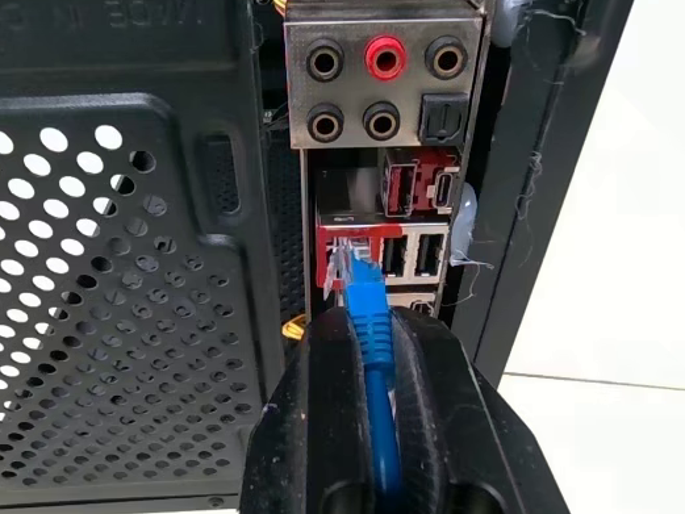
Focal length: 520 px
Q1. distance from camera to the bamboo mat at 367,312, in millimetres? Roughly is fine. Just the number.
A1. Can't see any bamboo mat

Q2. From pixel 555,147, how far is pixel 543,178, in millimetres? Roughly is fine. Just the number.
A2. 7

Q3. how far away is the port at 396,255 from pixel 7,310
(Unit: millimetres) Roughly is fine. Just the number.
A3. 99

